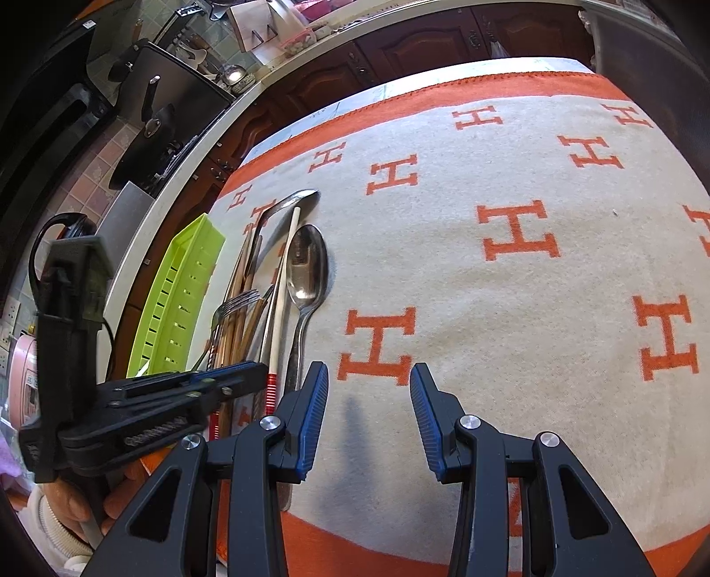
Measured in 3D, the distance from the point at (142, 371) to the large spoon at pixel (305, 266) is 0.296 meters.
Looking through the camera, the point at (187, 360) is about 0.261 meters away.
Between the point at (187, 360) and the counter at pixel (185, 167), the distance is 0.483 meters.
In this image, the depth of the counter at pixel (185, 167) is roughly 0.466 meters.
Weighing the large spoon at pixel (305, 266) against the point at (493, 403) for camera distance, the nearer is the point at (493, 403).
The point at (142, 371) and the point at (492, 397) differ in depth, and the closer of them is the point at (492, 397).
The point at (375, 411) lies at roughly 0.142 meters from the camera.
